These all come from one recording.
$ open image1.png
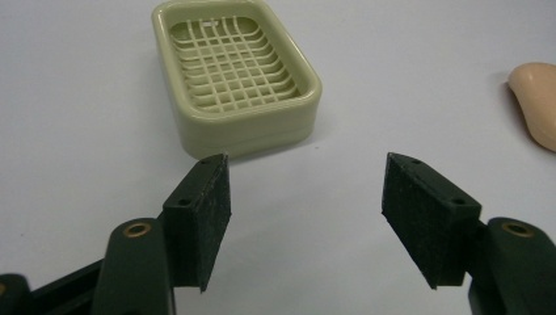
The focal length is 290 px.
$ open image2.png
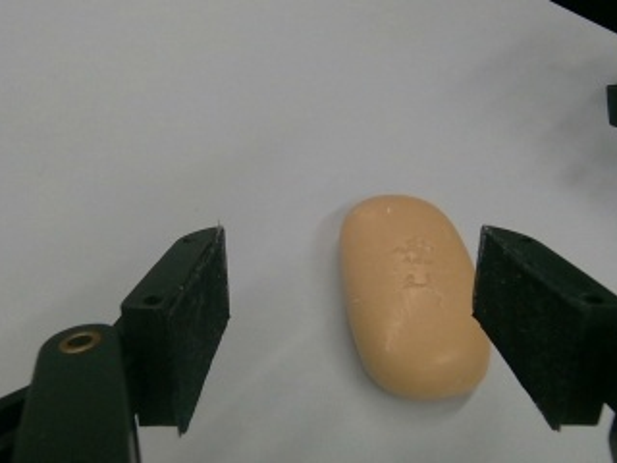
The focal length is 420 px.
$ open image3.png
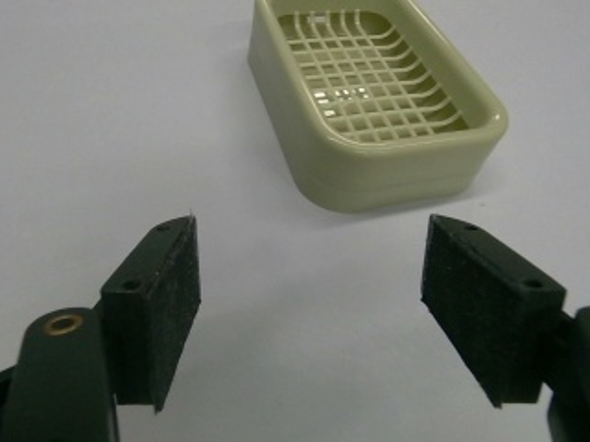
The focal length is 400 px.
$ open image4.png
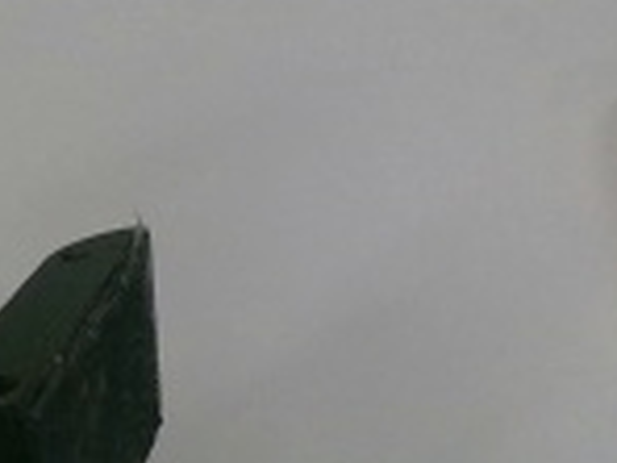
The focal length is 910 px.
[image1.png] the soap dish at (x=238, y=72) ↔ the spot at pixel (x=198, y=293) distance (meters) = 0.134
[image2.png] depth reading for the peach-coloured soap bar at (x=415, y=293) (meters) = 0.161
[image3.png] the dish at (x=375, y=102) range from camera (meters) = 0.184
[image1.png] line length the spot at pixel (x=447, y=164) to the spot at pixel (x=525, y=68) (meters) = 0.127
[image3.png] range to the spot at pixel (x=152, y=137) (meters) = 0.176
